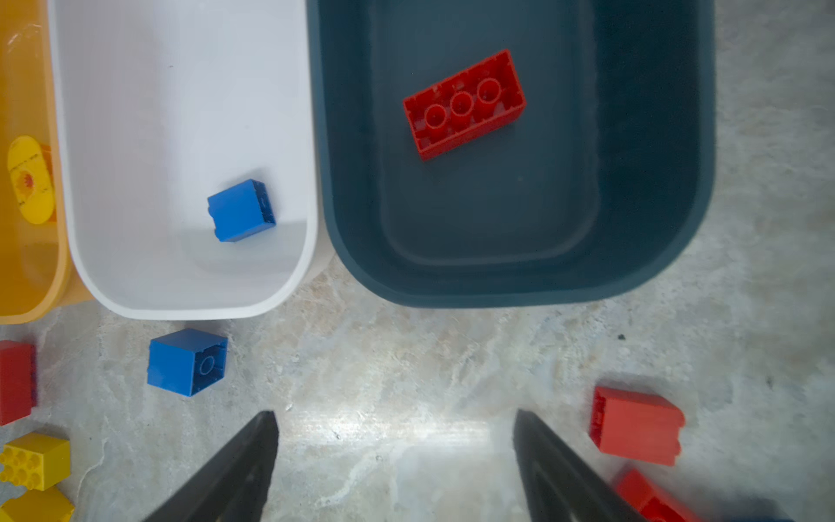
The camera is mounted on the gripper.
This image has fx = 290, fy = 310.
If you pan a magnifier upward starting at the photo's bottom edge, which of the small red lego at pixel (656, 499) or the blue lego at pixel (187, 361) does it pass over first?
the small red lego
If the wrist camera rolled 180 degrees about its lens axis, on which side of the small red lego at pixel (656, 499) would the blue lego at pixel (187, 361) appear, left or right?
right
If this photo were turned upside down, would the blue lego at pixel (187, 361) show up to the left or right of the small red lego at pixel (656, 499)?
right
